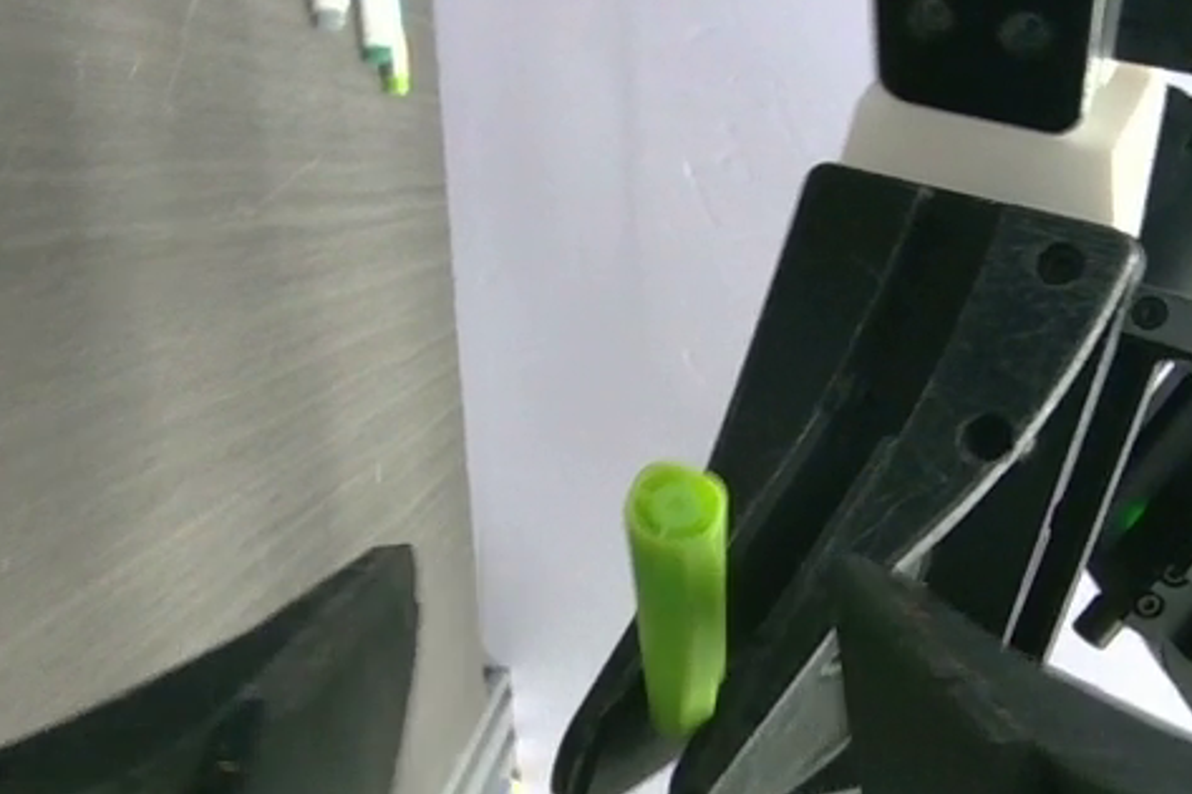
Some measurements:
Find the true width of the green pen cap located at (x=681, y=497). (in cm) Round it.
1 centimeter
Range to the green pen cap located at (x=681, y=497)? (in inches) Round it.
5 inches
